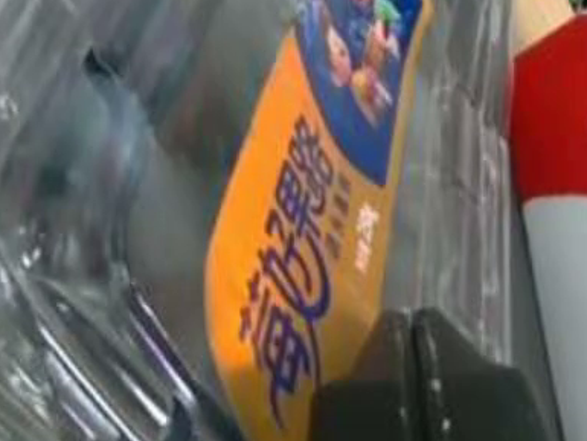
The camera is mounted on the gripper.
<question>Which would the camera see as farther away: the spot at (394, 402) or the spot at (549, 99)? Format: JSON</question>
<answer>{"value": "spot at (549, 99)"}</answer>
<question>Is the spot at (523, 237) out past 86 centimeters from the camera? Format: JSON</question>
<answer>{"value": false}</answer>
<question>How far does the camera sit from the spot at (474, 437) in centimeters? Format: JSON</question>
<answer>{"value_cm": 11.3}</answer>
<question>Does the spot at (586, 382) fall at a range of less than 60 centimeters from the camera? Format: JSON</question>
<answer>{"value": true}</answer>
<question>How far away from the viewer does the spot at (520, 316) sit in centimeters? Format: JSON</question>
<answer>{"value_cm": 31.3}</answer>
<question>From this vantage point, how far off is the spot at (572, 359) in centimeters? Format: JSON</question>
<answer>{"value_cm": 30.0}</answer>
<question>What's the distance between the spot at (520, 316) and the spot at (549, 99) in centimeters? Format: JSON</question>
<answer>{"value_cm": 8.7}</answer>
